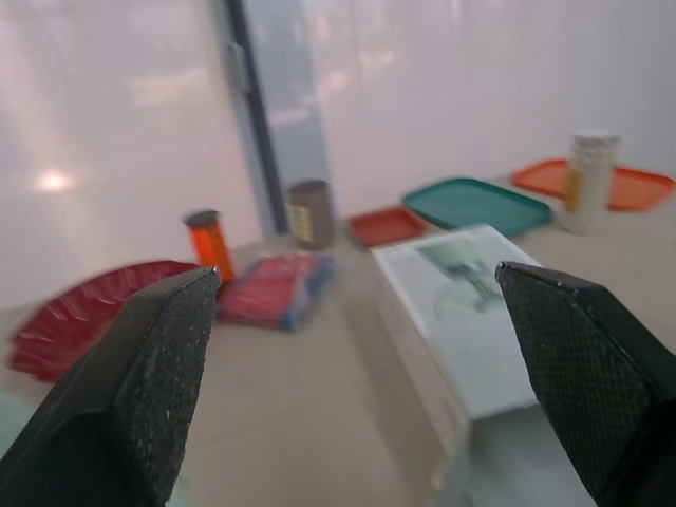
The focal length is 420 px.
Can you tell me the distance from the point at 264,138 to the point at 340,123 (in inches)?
6.71

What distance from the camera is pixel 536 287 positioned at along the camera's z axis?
0.088 m

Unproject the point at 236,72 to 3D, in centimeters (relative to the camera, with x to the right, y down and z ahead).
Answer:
(-20.9, -34.9, 80.3)

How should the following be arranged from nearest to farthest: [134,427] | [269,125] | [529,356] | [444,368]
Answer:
[134,427] < [529,356] < [444,368] < [269,125]

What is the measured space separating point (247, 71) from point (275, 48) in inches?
2.75

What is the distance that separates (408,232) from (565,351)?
662 mm

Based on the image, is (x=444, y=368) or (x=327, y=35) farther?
(x=327, y=35)

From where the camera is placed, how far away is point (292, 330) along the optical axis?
50.7 cm

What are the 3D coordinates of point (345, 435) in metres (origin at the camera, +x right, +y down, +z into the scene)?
(0.001, 0.161, 0.371)

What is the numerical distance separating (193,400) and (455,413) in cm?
24.0

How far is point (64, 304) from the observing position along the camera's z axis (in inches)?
20.94

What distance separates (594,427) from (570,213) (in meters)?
0.662

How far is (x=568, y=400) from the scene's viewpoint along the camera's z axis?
76 millimetres

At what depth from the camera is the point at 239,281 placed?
591 mm

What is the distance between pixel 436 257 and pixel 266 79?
577 mm

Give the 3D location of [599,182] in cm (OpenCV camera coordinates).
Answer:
(36.9, -10.4, 60.7)

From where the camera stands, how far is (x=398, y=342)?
438mm

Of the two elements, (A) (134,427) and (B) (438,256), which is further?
(B) (438,256)

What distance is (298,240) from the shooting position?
0.743 meters

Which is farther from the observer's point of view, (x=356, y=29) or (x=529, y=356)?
(x=356, y=29)

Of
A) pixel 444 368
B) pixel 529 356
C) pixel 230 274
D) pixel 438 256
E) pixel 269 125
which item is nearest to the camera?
pixel 529 356

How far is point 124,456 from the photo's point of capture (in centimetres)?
5.8

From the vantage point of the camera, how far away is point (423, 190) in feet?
2.961
